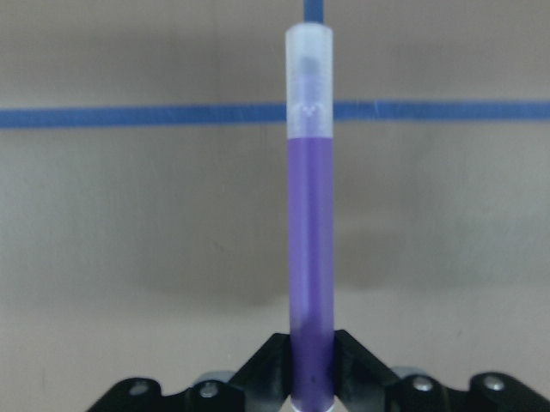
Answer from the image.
Question: Give me the direct distance from the surface at (190, 396) to the surface at (400, 234). (in millimetres)
Answer: 136 mm

Question: distance from camera to the surface at (190, 396)? (in millimetres)
Answer: 106 mm

Question: Quick one: depth of the surface at (250, 131)? (in millimetres)
Answer: 200 mm

Question: Which has the larger depth value, the surface at (290, 40) or the surface at (400, 234)?
Answer: the surface at (400, 234)

Question: What's the range from the camera to the surface at (536, 78)? (in millimetres)
Answer: 198 mm

Question: Checking: how far is the surface at (250, 131) from the surface at (290, 40)? (in millimetres)
Answer: 61 mm

Question: How far back from the lens is the surface at (183, 246)? (in millimetres)
Answer: 206 mm

Question: How far does the surface at (398, 107) lie from the point of view of this shot? (in millimetres)
Answer: 198 mm

